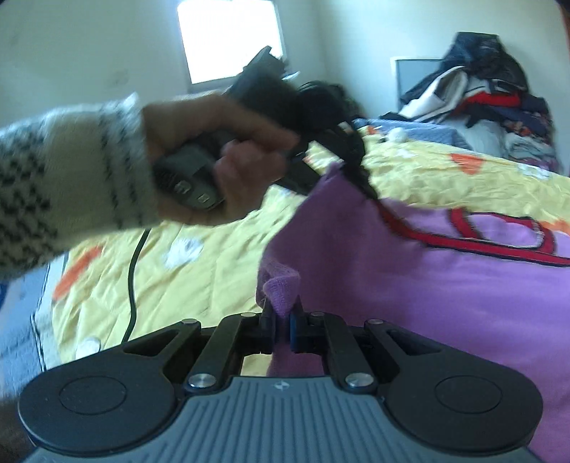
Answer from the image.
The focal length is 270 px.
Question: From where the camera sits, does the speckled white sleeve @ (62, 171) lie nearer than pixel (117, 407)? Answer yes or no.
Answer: no

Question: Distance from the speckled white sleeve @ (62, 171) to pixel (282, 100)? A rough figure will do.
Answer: roughly 17 cm

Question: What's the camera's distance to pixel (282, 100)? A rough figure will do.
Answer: Estimated at 20 cm.

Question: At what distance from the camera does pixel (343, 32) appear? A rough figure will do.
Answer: Pixel (343, 32) sits about 233 cm away.

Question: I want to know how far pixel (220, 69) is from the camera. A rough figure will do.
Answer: That's 204 cm.

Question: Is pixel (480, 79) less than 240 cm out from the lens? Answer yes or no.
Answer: yes

